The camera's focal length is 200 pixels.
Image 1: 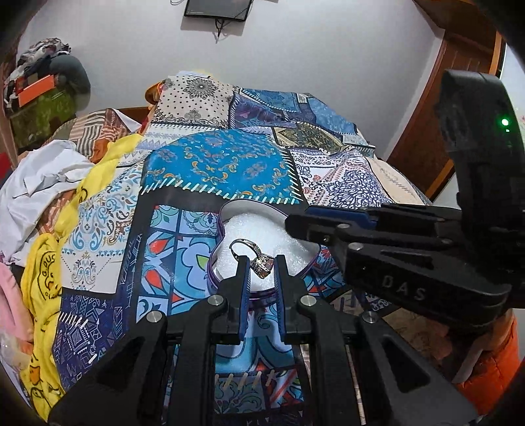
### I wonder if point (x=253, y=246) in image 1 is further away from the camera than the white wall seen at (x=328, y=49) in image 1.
no

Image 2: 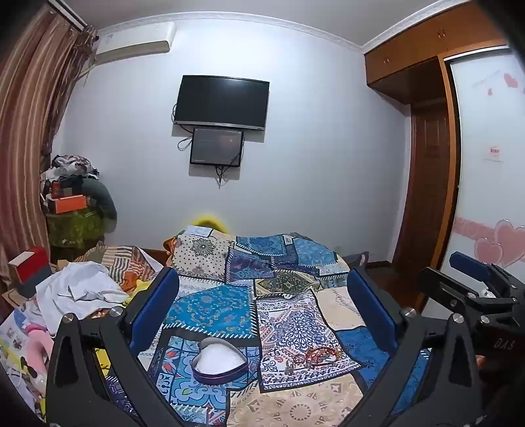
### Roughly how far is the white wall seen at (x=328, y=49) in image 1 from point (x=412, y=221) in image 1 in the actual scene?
163.7 centimetres

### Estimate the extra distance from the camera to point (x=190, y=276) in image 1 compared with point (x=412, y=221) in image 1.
5.5 centimetres

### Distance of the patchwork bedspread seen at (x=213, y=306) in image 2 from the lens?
47.3 centimetres

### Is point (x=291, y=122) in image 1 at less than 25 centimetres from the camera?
no

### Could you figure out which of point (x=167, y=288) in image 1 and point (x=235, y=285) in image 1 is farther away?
point (x=167, y=288) in image 1

